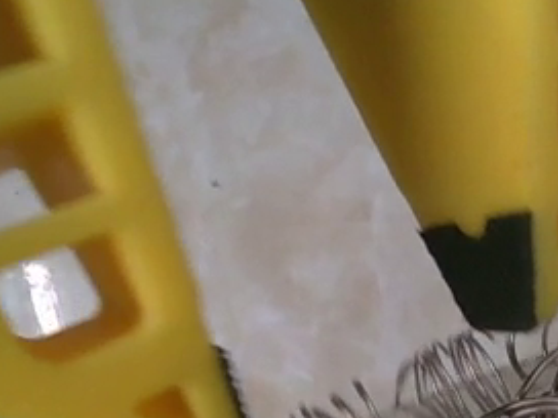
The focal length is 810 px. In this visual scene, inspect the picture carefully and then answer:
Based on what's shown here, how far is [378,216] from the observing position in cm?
37.5

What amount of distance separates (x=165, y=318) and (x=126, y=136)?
16mm

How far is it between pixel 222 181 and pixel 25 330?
11.6cm

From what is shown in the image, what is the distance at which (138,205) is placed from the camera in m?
0.066

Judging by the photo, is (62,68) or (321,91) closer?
(62,68)

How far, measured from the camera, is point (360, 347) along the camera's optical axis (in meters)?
0.360

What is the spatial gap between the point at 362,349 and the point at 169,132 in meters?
0.140

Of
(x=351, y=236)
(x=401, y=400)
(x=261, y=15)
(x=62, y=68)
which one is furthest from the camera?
(x=261, y=15)

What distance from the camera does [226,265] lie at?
379mm

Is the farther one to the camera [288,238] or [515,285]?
[288,238]

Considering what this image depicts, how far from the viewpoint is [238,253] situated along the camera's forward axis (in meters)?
0.380

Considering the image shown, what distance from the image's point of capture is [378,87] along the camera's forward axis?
0.109 m

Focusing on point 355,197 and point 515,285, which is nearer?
point 515,285

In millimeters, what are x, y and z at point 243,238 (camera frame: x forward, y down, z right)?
(381, 14, -16)

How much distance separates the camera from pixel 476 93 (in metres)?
0.090

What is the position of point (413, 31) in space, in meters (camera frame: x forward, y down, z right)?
(0.098, -0.021, 0.016)

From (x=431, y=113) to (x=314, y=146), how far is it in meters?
0.290

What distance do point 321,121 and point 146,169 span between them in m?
0.329

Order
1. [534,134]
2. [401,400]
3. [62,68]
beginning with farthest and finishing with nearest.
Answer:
[401,400] → [534,134] → [62,68]

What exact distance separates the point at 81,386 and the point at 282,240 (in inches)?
12.23

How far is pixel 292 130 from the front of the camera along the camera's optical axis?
1.288 ft

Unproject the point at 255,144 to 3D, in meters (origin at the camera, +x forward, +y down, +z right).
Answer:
(0.393, -0.030, -0.011)

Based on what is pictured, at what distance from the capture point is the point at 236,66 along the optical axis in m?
0.405
